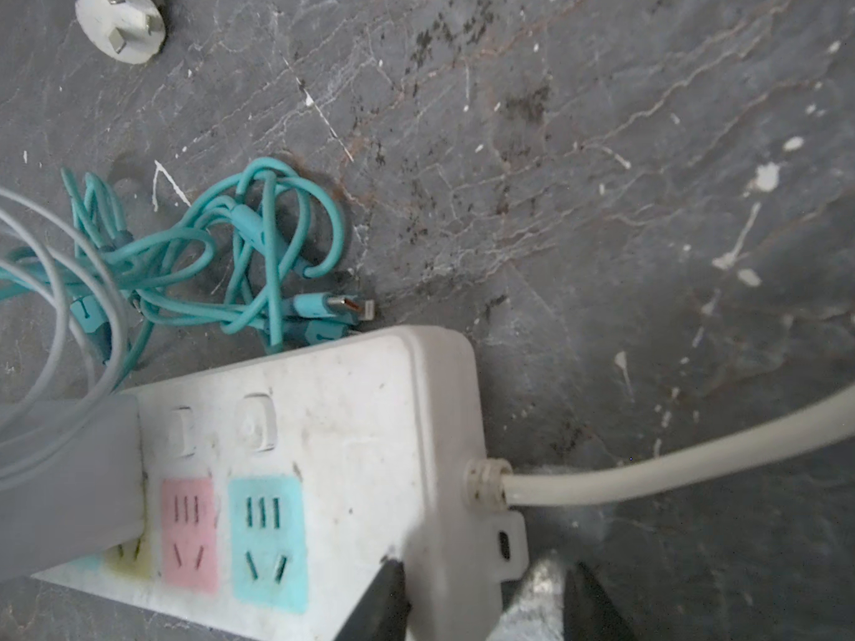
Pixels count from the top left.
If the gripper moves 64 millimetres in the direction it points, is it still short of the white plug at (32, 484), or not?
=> Nope.
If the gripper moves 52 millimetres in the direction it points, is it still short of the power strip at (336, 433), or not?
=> Nope.
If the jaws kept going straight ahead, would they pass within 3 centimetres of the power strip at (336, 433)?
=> Nope.
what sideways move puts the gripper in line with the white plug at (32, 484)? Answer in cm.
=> 14.1 centimetres left.
